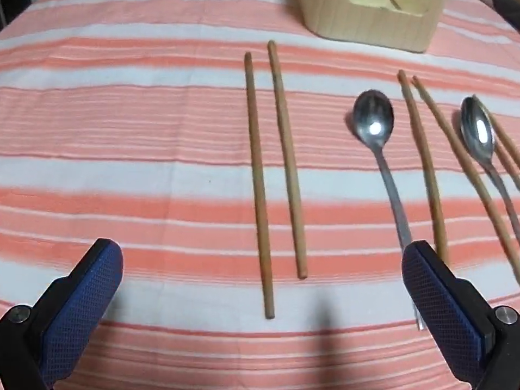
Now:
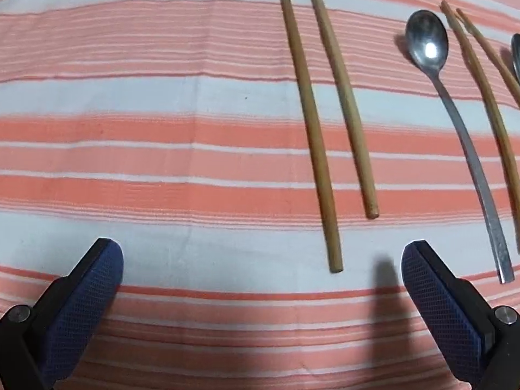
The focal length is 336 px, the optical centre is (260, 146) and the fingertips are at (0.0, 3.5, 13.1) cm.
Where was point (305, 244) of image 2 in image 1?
[247, 297]
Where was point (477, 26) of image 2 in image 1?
[431, 91]
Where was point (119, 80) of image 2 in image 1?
[110, 163]
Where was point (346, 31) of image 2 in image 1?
[301, 113]
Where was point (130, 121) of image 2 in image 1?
[120, 199]
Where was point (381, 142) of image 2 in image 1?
[318, 215]
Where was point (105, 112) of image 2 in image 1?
[100, 190]
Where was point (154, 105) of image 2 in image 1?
[138, 187]
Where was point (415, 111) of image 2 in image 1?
[353, 186]
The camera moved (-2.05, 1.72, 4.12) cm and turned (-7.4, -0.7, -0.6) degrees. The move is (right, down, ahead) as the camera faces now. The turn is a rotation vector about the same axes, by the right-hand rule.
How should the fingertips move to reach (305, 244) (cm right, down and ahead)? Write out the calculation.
In image 1: (247, 297)
Lens distortion: significant, but it mostly cancels in the depth
With the camera's turn undone = (247, 297) rotated by (7.4, 0.7, 0.6) degrees = (250, 247)
Shift in x = 250 - 305 = -55 px
Pixels from centre = 250 - 260 = -10 px
Depth = (focal length * move right - pixels from centre * move ahead) / shift = (336 * (-2.05) - (-10) * 4.12) / (-55) = (-688.8 - (-41.2)) / (-55) = -647.6 / (-55) = 11.8 cm
Right of the camera: about 1.6 cm
Down from the camera: about 3.6 cm
From the fingertips = (right, down, depth) - fingertips = (1.6, 3.6, 11.8) - (0.0, 3.5, 13.1) = (1.6, 0.1, -1.3) cm
Between the fingers? yes
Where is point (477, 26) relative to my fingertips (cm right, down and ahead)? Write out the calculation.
In image 1: (431, 91)
Lens distortion: too large to triangulate
Depth: about 23.3 cm
Right of the camera: about 18.8 cm
Down from the camera: about -10.4 cm
From the fingertips = (right, down, depth) - fingertips = (18.8, -10.4, 23.3) - (0.0, 3.5, 13.1) = (18.8, -13.9, 10.2) cm
Between the fingers? no
